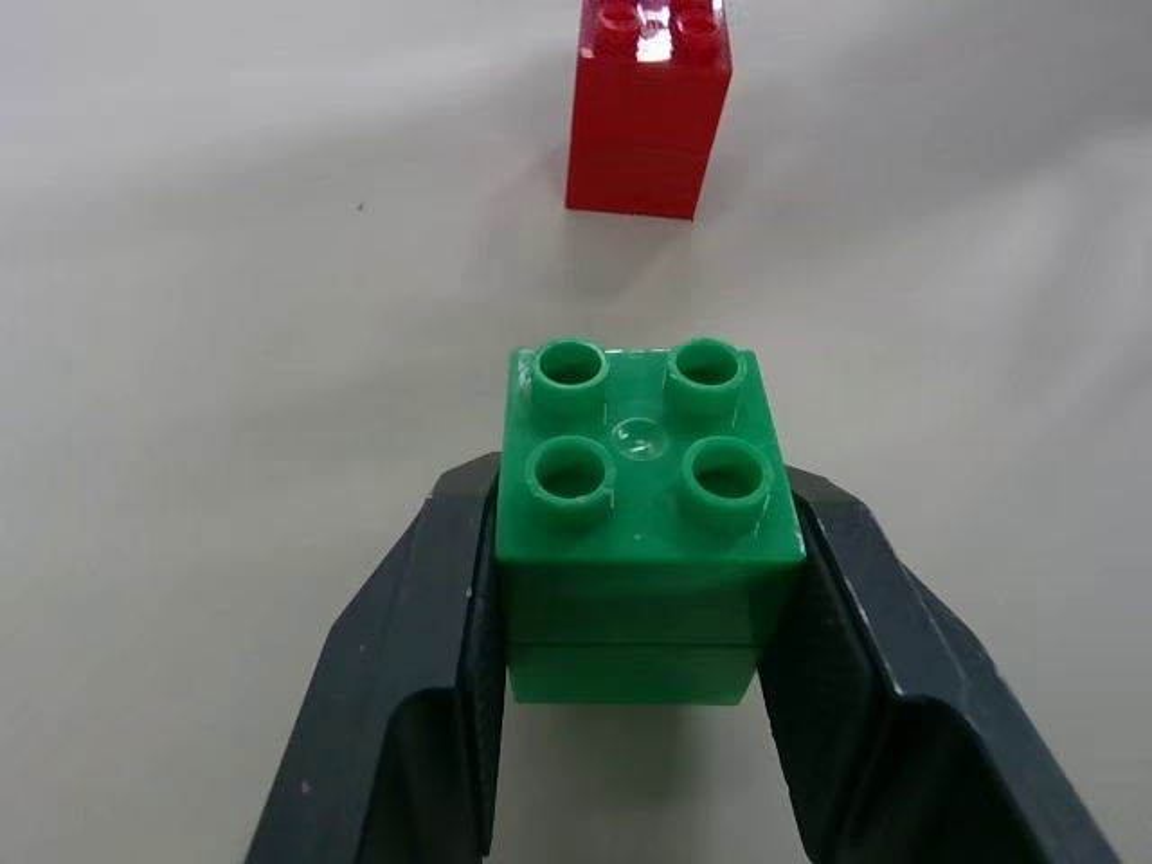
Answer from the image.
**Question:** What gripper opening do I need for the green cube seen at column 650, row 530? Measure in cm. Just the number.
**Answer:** 3

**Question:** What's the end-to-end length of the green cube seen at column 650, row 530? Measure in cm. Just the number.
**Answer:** 5

